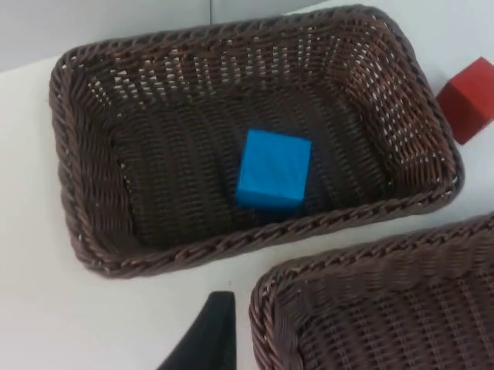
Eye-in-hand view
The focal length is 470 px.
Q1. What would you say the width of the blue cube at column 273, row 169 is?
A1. 4.9cm

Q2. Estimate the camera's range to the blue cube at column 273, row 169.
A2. 34.9cm

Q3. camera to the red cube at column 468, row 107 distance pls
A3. 41.7cm

